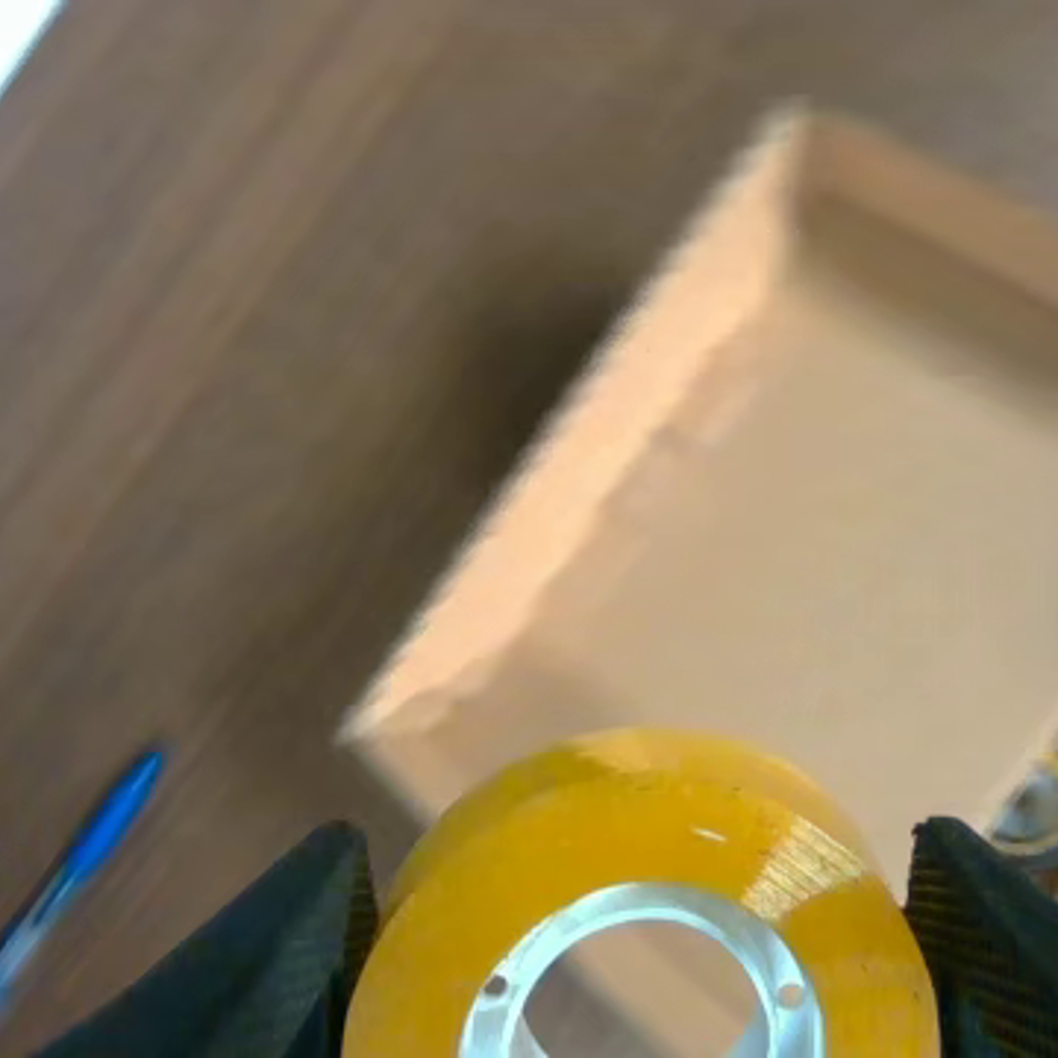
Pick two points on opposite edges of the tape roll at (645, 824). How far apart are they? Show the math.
True size: about 4.2 cm
Edge pixels: (389, 893), (889, 893)
Size in pixels = 889 - 389 = 500 px
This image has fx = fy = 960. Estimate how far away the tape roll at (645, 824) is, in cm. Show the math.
Depth = focal length * true size / size in pixels = 960 * 4.2 / 500 = 8.1 cm
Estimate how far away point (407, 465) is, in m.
0.356
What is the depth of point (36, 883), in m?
0.370
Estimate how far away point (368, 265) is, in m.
0.361
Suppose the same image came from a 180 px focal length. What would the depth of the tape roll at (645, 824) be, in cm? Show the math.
Depth = focal length * true size / size in pixels = 180 * 4.2 / 500 = 1.5 cm
